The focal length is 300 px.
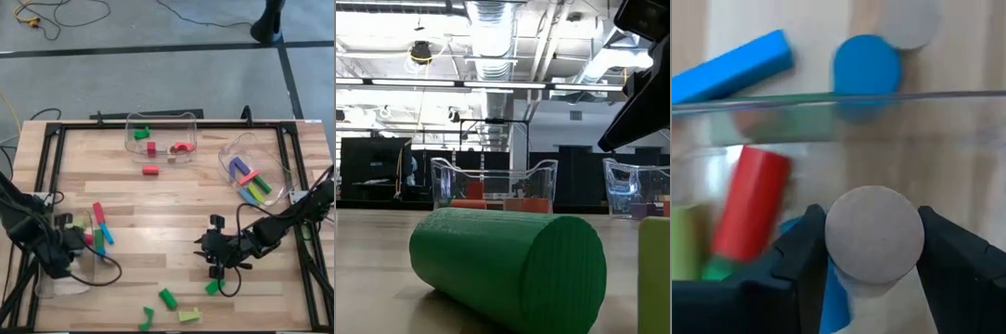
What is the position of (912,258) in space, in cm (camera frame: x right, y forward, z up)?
(2.1, 8.5, -2.6)

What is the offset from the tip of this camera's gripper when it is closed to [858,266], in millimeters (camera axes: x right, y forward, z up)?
(-5, -25, -8)

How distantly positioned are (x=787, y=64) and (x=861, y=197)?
0.383 ft

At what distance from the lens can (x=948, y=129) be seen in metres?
0.194

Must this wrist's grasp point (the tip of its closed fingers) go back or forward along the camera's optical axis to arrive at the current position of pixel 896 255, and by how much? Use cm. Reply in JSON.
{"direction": "back", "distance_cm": 2.4}

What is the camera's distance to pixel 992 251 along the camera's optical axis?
0.070 metres

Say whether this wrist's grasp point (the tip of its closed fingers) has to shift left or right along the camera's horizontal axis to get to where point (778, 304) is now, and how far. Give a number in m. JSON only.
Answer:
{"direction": "left", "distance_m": 0.021}

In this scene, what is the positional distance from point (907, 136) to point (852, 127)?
0.036m

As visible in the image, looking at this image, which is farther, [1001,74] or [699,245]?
[1001,74]

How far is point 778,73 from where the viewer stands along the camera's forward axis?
0.185 metres

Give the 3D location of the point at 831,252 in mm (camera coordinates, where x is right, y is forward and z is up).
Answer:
(-2, 86, -25)

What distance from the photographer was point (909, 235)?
0.286 ft

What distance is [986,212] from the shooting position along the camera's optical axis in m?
0.196

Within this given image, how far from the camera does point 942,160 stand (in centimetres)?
19.4

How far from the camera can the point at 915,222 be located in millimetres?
89

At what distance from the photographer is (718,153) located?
0.184 meters

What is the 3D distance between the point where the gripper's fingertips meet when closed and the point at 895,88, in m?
0.060

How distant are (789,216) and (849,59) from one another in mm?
102

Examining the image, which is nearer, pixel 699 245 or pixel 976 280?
pixel 976 280

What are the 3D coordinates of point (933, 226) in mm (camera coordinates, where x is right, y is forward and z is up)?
(27, 87, -17)

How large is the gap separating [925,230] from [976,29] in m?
0.165

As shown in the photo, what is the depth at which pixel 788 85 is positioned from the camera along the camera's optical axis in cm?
18.8

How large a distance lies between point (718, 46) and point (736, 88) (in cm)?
3.3

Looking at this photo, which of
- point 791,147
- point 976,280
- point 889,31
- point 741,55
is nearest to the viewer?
point 976,280

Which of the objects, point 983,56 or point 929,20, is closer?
point 929,20

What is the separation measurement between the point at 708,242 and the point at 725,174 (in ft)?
0.138

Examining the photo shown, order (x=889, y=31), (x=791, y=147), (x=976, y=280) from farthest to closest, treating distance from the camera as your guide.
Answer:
(x=791, y=147) → (x=889, y=31) → (x=976, y=280)
